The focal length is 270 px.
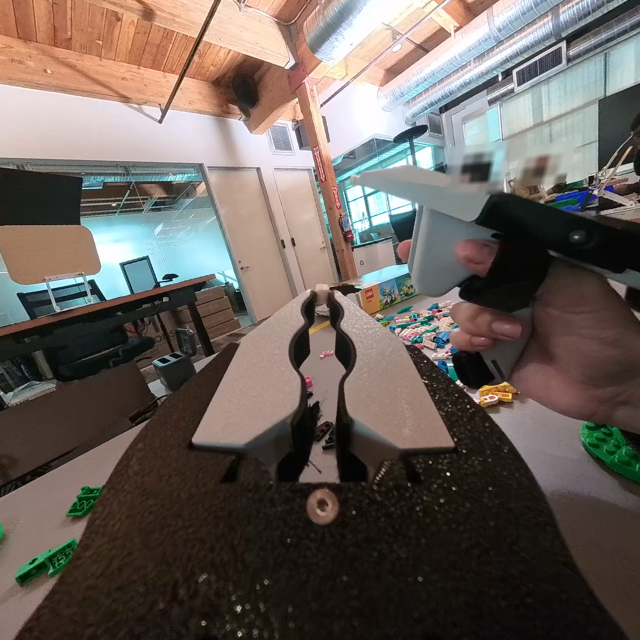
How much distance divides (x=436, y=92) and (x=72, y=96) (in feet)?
16.58

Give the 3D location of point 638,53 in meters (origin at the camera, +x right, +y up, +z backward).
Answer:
(4.902, 4.106, -4.137)

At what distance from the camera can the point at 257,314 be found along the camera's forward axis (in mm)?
4456

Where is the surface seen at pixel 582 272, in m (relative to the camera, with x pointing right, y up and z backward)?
(0.118, 0.021, -0.120)

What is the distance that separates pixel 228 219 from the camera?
4140 millimetres

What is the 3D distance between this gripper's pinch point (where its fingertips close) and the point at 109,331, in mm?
2516

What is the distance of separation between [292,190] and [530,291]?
540.2cm

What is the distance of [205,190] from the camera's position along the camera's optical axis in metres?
3.93

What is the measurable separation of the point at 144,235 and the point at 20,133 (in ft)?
4.23

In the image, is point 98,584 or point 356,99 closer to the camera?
point 98,584

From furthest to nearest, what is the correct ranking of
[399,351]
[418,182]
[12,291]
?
1. [12,291]
2. [418,182]
3. [399,351]

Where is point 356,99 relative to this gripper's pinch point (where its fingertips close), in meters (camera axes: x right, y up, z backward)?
(0.600, 3.579, -4.225)

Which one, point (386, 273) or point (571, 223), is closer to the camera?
point (571, 223)

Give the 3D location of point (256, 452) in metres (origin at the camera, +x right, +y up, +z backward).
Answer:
(-0.015, -0.032, -0.064)

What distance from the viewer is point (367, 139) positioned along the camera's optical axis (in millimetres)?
4478

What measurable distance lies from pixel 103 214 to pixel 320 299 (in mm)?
4109

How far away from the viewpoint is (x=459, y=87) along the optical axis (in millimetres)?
4304

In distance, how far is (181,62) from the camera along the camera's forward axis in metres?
3.30

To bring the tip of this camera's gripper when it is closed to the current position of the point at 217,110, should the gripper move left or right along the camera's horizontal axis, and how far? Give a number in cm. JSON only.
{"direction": "left", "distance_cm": 147.1}

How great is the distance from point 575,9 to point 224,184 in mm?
4931

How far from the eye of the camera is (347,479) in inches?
7.59

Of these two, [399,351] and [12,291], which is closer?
[399,351]

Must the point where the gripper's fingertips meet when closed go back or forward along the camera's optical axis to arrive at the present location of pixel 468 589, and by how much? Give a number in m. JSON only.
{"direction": "back", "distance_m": 0.112}

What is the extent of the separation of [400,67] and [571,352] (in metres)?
6.37

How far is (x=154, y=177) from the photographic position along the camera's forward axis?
137.48 inches

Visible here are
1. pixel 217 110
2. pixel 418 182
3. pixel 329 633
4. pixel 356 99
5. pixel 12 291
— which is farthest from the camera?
pixel 356 99

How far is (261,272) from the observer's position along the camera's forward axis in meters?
4.54
